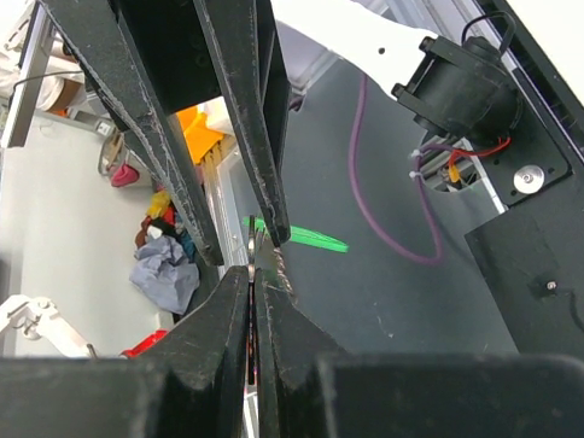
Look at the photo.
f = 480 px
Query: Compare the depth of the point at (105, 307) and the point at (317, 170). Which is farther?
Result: The point at (105, 307)
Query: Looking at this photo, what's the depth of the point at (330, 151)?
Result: 716 millimeters
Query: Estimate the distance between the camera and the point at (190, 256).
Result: 2436 millimeters
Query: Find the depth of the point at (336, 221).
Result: 682 millimeters
